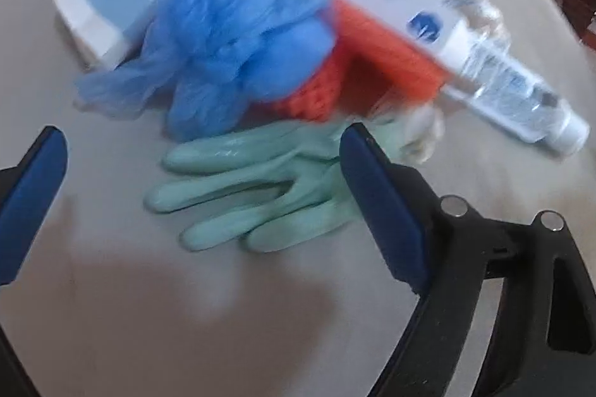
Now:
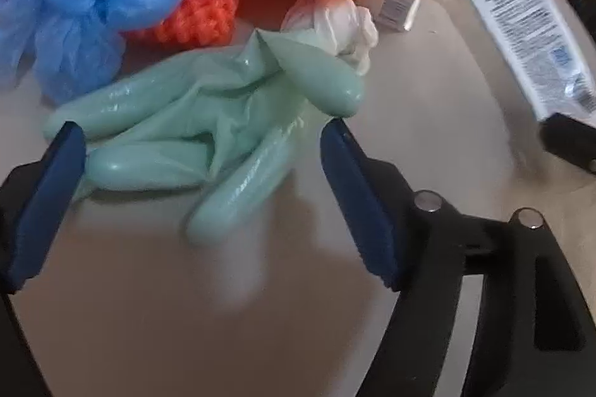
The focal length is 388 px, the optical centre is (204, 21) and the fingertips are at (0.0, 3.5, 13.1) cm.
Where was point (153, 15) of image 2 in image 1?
[279, 94]
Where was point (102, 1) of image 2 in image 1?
[242, 75]
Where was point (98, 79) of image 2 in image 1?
[219, 129]
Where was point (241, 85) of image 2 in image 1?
[329, 156]
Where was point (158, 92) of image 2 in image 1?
[263, 148]
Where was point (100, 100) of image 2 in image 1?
[216, 145]
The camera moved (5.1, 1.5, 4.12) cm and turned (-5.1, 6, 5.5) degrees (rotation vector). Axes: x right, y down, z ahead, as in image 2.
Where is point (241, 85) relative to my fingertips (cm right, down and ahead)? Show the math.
Same point in image 1: (329, 156)
Lens distortion: too large to triangulate
Depth by eye: about 13.9 cm
Right of the camera = (x - centre x) * depth / focal length = (241 - 204) * 13.9 / 388 = 1.3 cm
Down from the camera = (y - centre y) * depth / focal length = (85 - 21) * 13.9 / 388 = 2.3 cm
Offset = (right, down, depth) - fingertips = (1.3, 2.3, 13.9) - (0.0, 3.5, 13.1) = (1.3, -1.2, 0.8) cm
Between the fingers? maybe
